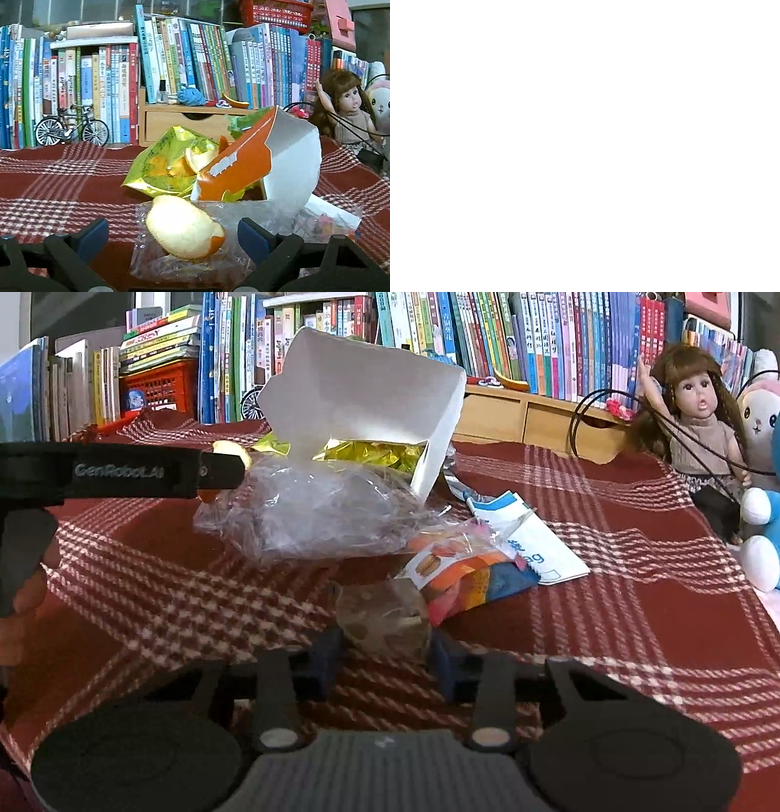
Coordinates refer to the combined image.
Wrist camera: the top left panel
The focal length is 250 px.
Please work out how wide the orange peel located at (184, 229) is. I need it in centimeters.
To fit around the orange peel located at (184, 229), the fingers should spread 4.0 cm.

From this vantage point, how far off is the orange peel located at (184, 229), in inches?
The orange peel located at (184, 229) appears at a camera distance of 6.5 in.

